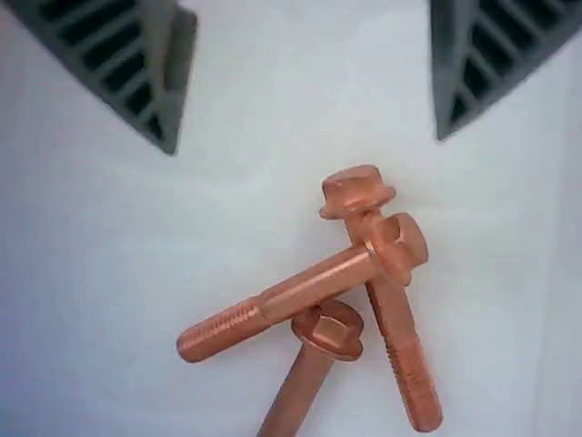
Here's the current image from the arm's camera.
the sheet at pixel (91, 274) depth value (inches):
10
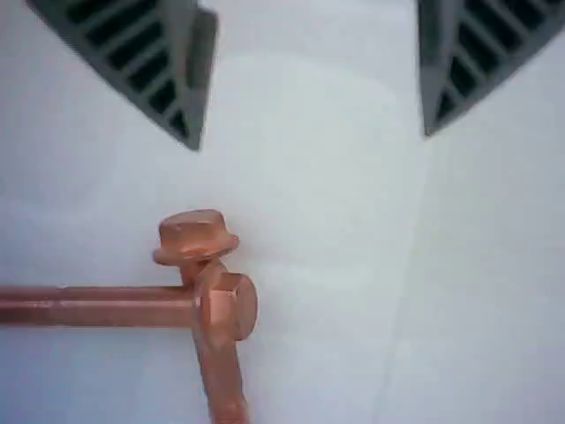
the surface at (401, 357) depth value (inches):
8
